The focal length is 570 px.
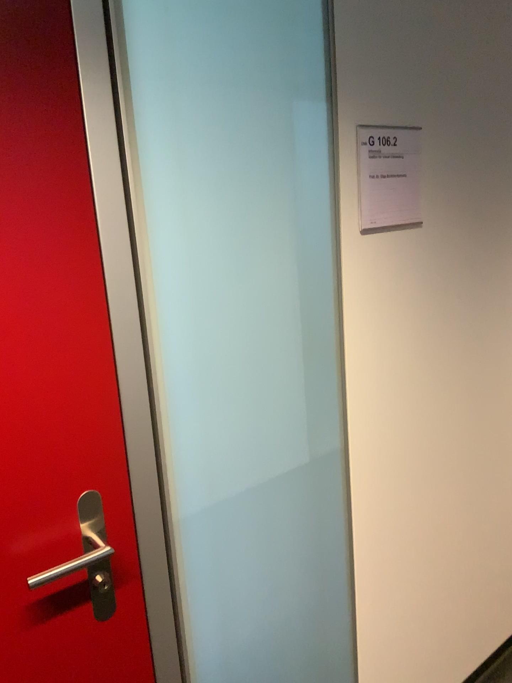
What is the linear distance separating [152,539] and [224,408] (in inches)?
10.3

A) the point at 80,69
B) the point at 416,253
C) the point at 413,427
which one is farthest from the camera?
the point at 413,427

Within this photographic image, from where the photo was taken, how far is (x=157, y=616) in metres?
1.03

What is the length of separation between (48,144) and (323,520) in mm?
949

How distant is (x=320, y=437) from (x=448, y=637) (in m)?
0.92

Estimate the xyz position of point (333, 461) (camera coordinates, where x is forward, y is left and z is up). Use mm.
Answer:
(1283, -176, -287)

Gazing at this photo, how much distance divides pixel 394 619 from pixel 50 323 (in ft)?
4.00

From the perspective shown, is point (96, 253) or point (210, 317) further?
point (210, 317)

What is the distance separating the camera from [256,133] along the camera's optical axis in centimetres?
104

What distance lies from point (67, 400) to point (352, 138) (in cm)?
77

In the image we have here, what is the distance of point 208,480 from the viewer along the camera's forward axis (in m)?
1.07

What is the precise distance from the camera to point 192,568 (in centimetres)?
107

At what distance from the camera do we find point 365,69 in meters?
1.19

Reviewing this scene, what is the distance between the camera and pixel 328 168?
117 centimetres

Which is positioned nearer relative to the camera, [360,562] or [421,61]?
[421,61]

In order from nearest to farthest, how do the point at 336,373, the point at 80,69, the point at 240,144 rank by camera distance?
the point at 80,69
the point at 240,144
the point at 336,373

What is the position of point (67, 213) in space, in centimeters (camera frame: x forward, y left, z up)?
(84, 28, 18)

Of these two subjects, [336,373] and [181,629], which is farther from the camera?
[336,373]

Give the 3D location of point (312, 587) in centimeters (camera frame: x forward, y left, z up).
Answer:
(129, -13, -57)

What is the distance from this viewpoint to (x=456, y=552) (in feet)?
5.45

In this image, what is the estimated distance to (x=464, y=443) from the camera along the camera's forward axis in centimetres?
162

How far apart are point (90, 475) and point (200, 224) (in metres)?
0.46

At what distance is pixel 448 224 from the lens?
145 cm
